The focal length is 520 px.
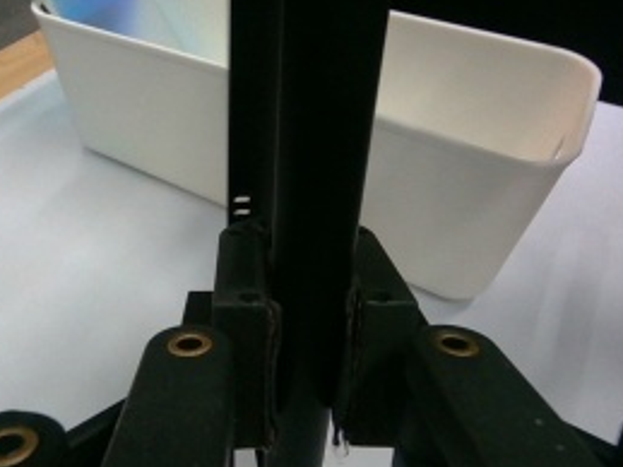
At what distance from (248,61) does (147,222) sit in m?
0.187

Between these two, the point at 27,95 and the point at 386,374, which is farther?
the point at 27,95

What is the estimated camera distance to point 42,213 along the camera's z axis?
0.287 m

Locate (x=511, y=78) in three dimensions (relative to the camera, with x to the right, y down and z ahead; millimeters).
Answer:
(100, -79, 283)

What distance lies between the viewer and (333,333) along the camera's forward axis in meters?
0.085

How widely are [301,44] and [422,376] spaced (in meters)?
0.046

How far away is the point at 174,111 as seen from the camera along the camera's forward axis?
26.2 centimetres

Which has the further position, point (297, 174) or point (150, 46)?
point (150, 46)

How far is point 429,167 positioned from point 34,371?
0.631ft

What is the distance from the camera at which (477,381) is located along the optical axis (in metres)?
0.069

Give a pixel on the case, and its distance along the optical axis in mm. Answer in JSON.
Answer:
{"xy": [311, 138], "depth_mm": 68}

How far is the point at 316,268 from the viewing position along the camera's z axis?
7.8cm

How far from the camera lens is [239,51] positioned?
0.122m

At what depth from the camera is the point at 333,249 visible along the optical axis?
0.253ft

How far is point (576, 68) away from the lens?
0.261 metres

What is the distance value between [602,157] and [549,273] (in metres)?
0.124

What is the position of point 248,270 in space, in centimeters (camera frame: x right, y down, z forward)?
(-1.1, 0.6, 9.0)

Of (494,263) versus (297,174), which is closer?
(297,174)
